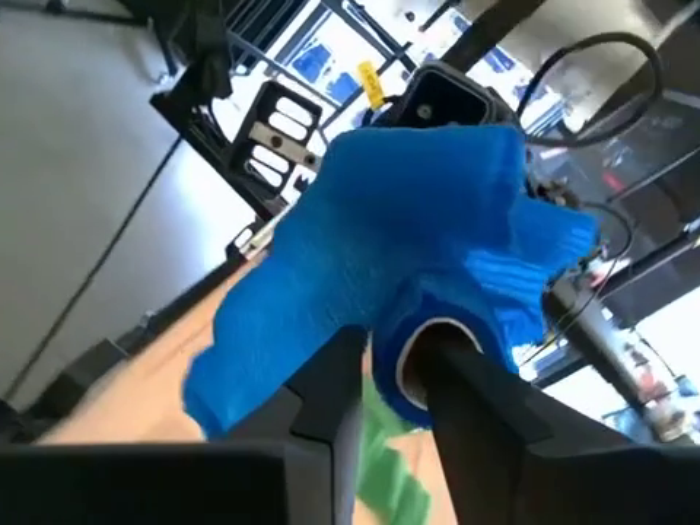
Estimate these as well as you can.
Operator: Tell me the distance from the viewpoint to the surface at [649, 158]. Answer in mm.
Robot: Around 1064 mm.
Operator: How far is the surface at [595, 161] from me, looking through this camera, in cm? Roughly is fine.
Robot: Around 121 cm.
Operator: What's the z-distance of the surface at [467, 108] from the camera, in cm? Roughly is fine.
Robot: Around 26 cm.
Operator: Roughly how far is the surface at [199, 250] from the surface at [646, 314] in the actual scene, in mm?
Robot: Around 3236 mm.
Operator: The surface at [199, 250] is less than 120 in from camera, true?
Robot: Yep.
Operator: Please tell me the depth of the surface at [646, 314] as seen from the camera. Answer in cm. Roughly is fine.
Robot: Around 342 cm.
